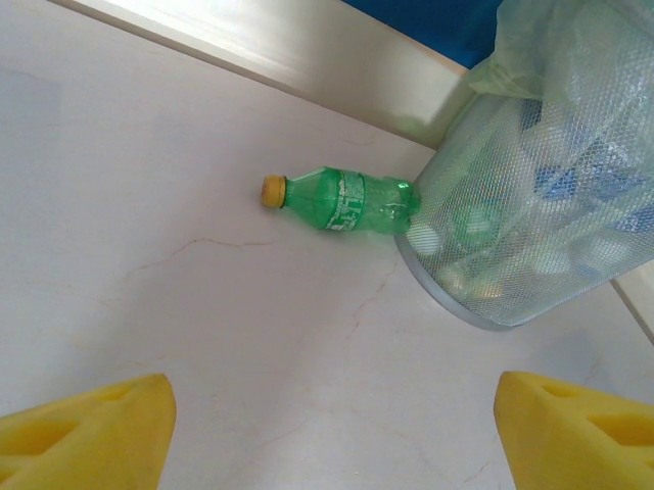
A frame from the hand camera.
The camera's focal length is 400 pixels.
To be in line with the yellow cap at [273, 191], the fingertips should slide 5.4 centimeters left.
Relative to the jaws, the side-to-side position of the green bottle at [330, 198] is 0.1 centimeters left.
The gripper's remaining advance to be level with the green bottle at [330, 198] is 28.8 centimeters.
